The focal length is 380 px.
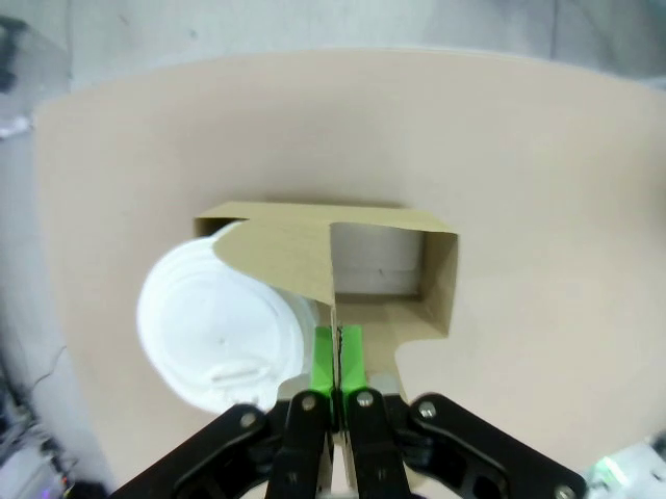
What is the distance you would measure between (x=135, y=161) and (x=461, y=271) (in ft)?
1.18

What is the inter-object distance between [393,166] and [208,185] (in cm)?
18.2

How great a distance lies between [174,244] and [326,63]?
0.773 feet

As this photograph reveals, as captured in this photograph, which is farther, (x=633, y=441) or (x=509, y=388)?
(x=633, y=441)

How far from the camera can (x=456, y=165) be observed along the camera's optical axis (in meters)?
0.36

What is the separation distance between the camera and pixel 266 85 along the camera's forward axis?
0.34 metres

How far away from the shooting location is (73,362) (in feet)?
1.27

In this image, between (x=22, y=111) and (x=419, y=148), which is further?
(x=22, y=111)

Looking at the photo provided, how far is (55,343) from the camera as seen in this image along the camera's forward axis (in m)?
1.32

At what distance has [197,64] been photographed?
1.071ft

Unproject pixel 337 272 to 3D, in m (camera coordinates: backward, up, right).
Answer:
(-0.377, -0.018, 0.005)

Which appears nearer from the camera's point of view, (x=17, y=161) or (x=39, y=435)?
(x=17, y=161)

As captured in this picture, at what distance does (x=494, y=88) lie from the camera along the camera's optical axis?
0.34 metres

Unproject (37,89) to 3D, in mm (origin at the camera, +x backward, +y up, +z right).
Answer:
(-1116, 689, -1229)

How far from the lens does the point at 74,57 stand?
1104 millimetres

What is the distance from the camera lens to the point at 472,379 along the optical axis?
410 mm

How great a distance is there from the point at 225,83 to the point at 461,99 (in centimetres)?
23.5
